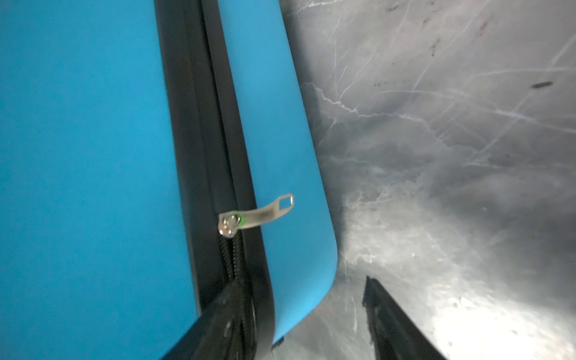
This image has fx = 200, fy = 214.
depth of the point at 447,25
0.125 m
Okay, the point at 366,256 versus the point at 484,207: which one's closer to the camera?
The point at 484,207
From the camera's point of view, is the point at 412,280 or the point at 177,329 farther away?
The point at 412,280
What is the depth value of the point at 81,239?
0.080 m
What's the depth to the point at 213,68?
0.117 m
